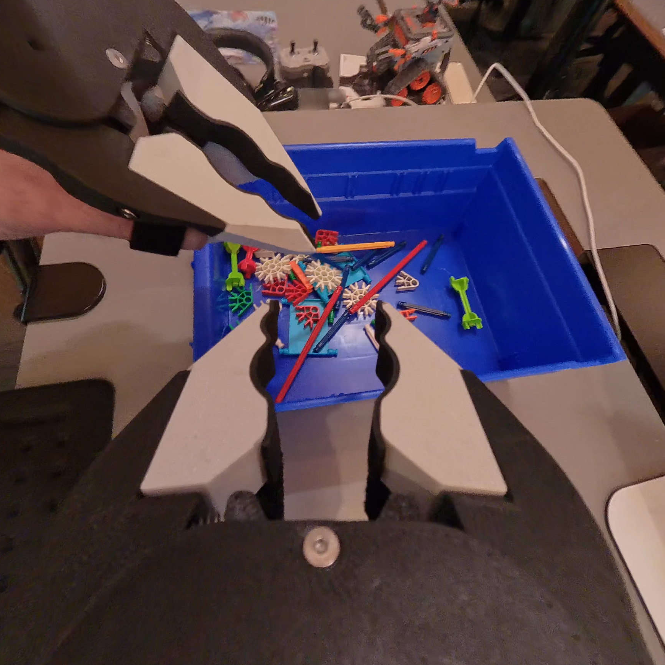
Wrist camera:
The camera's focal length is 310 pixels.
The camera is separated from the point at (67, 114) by 9.7 centimetres.
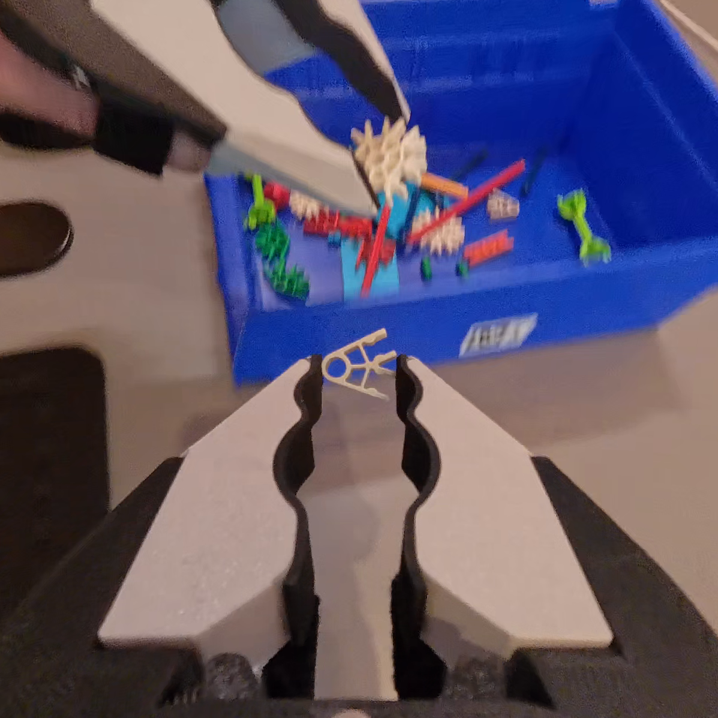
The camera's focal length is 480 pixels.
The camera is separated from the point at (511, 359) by 31.8 centimetres.
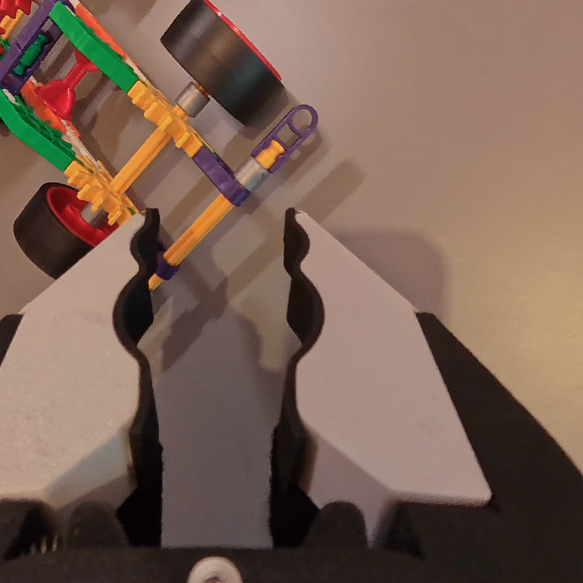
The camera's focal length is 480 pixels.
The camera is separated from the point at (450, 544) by 6.3 centimetres.
